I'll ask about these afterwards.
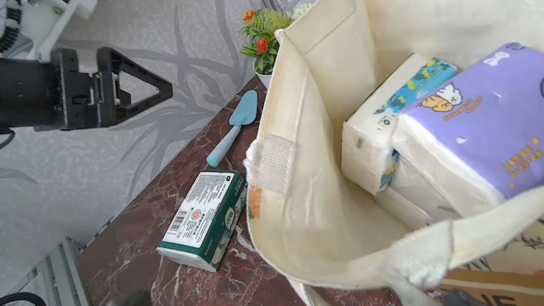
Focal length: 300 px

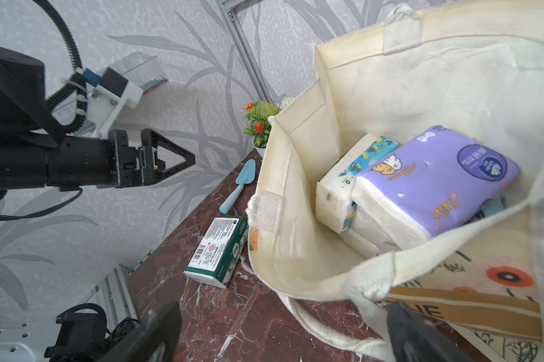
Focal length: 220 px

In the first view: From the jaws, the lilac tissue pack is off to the right as seen in the photo.
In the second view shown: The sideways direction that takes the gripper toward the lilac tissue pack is right.
